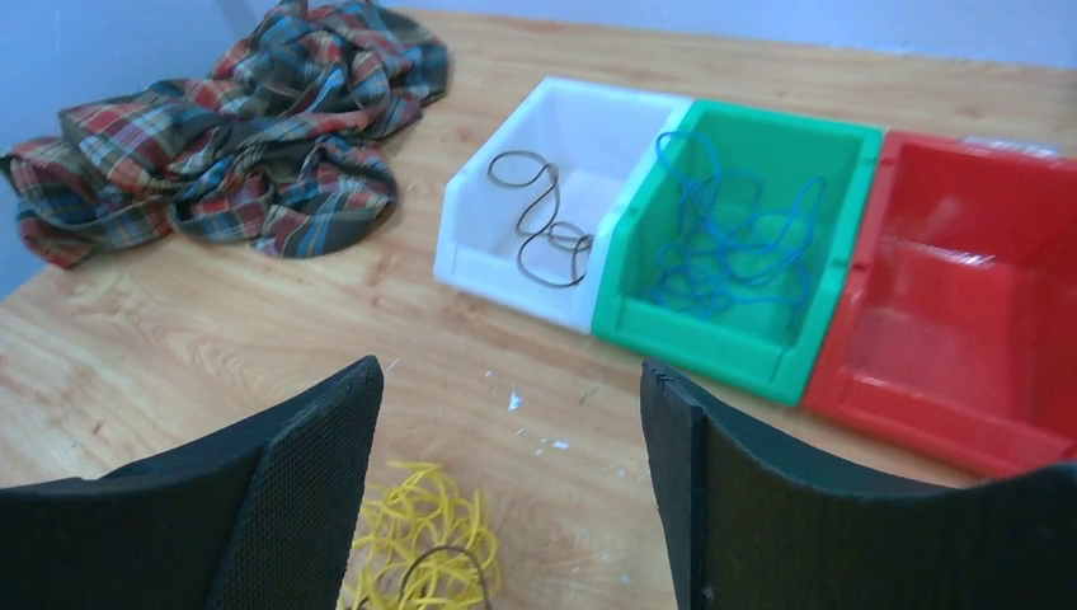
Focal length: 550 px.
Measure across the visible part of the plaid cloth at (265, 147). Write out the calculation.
Actual size ≈ 42.7 cm
Endpoints: (44, 258), (448, 57)
Apparent size = √((448 − 44)² + (258 − 57)²) = 451 px
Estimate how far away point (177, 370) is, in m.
0.40
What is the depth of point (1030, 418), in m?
0.29
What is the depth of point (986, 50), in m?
0.49
